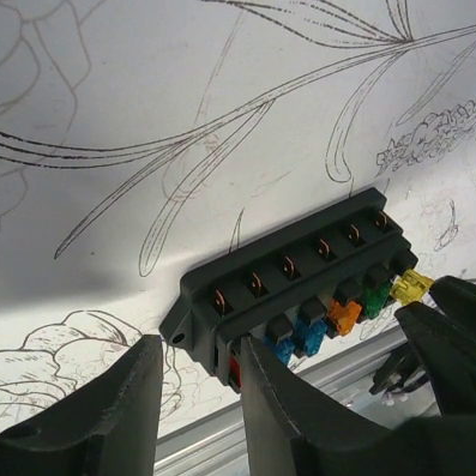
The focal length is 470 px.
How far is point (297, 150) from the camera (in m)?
0.152
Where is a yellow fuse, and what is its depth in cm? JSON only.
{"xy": [409, 289], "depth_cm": 19.9}
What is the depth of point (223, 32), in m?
0.107
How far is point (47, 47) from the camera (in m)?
0.089
